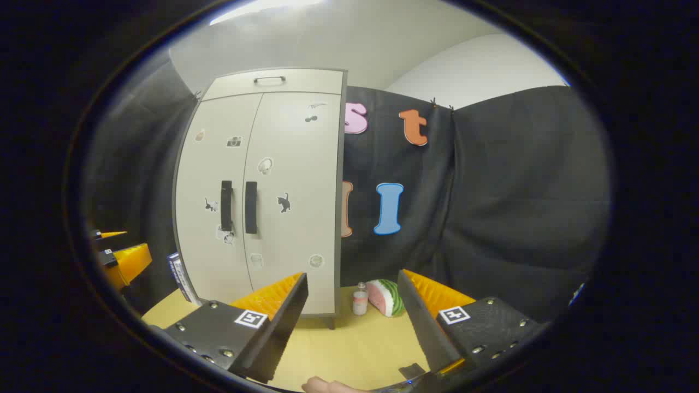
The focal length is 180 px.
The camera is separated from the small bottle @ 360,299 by 26.2 inches.
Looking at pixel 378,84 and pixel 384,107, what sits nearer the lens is pixel 384,107.
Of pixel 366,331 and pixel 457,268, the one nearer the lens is pixel 366,331.
